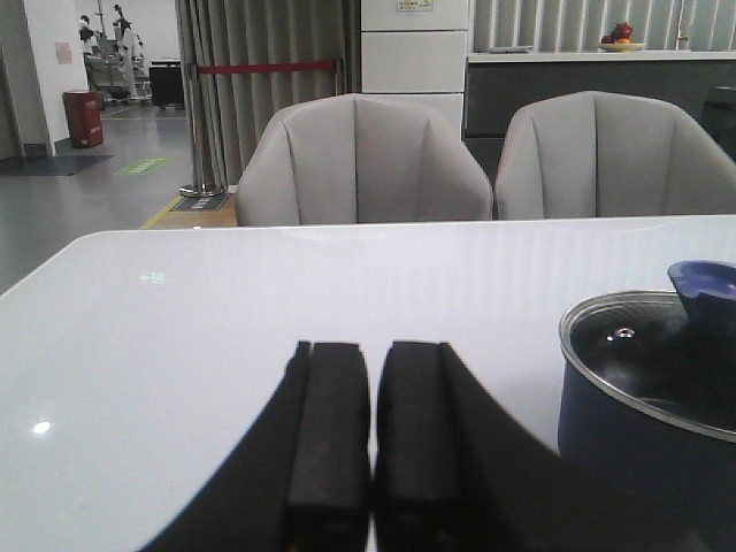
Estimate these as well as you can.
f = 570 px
So how far away from us is the point at (357, 228) in this picture (centimeters)?
The depth of the point at (357, 228) is 89.0 cm.
What's the depth of the point at (253, 192) in this frame (centimeters)?
The point at (253, 192) appears at a camera distance of 101.9 cm.
quick q: the point at (244, 372) under 34 cm from the cam? True or false?
False
Where along the depth axis is the point at (432, 321), counting from the camera (centimeters)?
The depth of the point at (432, 321) is 59.1 cm.
